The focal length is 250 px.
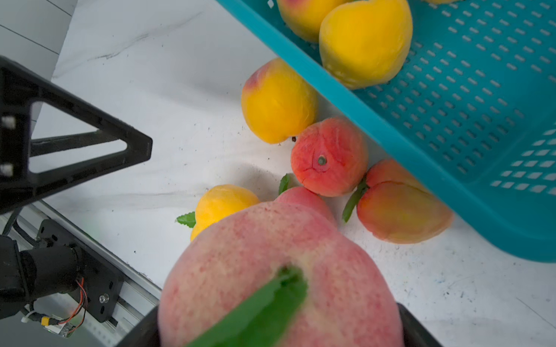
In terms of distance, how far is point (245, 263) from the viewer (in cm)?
7.0

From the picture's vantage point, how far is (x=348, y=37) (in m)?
0.208

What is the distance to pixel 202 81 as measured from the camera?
14.04 inches

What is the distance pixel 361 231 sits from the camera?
0.256 m

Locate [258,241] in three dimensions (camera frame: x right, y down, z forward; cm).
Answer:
(-0.6, 1.9, 7.6)

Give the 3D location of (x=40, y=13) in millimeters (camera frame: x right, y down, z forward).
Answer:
(-466, -293, 501)

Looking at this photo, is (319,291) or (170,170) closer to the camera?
(319,291)

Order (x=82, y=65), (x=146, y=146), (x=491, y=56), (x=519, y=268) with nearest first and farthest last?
(x=146, y=146) → (x=519, y=268) → (x=491, y=56) → (x=82, y=65)

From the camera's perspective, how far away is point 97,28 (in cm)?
45.8

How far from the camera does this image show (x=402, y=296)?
0.235 meters

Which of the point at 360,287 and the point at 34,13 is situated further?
the point at 34,13

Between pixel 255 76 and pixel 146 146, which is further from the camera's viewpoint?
pixel 255 76

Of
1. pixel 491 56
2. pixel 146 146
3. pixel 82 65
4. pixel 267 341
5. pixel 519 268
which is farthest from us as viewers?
pixel 82 65

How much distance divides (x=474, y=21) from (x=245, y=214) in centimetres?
29.4

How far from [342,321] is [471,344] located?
9.25 inches

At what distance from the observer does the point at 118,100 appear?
41.1cm

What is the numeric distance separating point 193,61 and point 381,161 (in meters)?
0.300

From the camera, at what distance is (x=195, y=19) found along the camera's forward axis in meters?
0.378

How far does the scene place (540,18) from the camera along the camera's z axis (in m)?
0.221

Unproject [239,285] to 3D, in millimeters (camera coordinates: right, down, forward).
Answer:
(-10, 28, 67)

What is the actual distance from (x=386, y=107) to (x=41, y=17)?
0.667m

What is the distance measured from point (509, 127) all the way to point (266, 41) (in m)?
0.222

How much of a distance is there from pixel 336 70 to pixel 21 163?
220 mm
